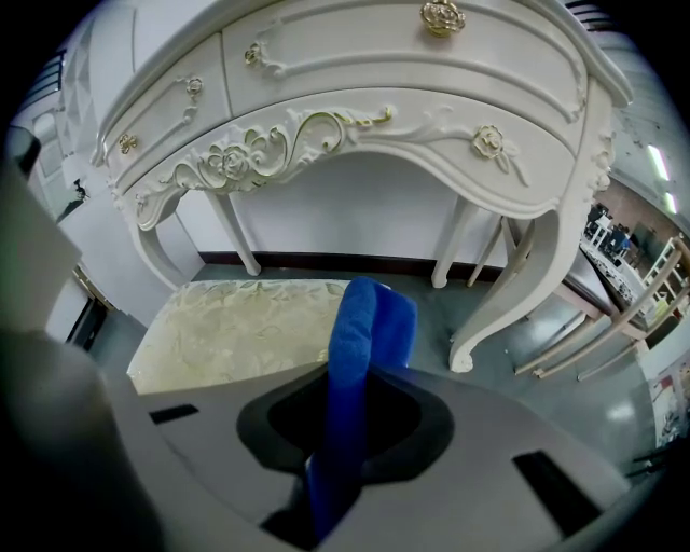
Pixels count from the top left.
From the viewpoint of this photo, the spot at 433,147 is 10 cm away.
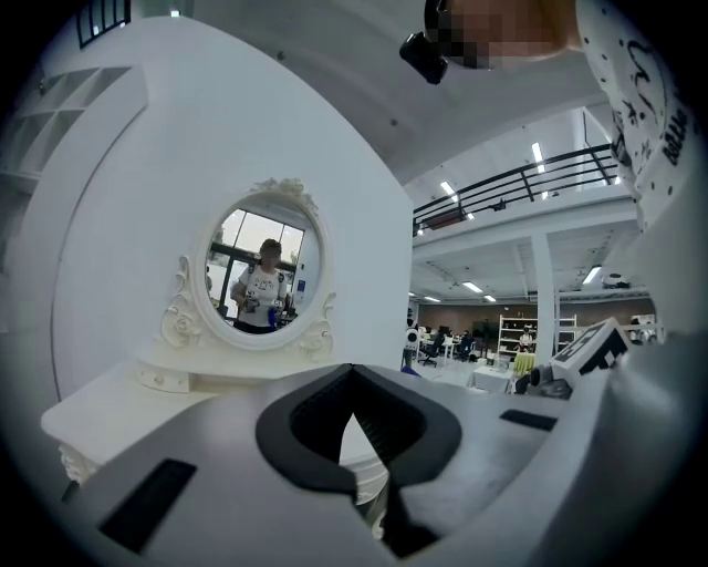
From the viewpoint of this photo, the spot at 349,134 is 91 cm away.
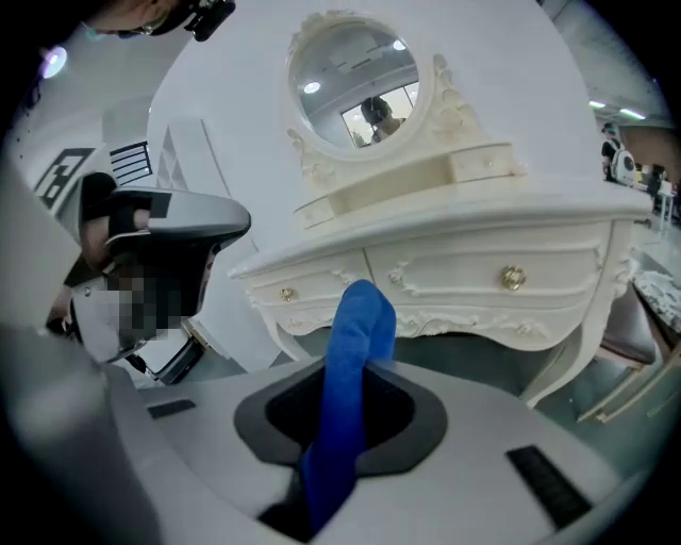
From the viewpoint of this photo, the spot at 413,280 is 24 cm away.
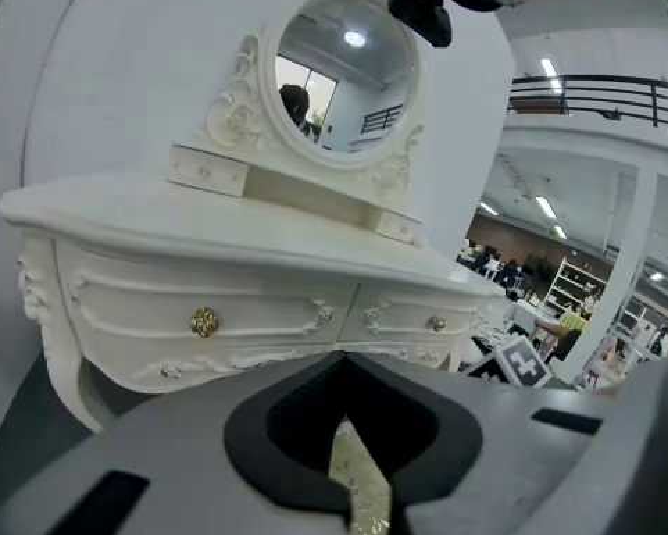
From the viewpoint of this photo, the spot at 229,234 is 21 cm away.
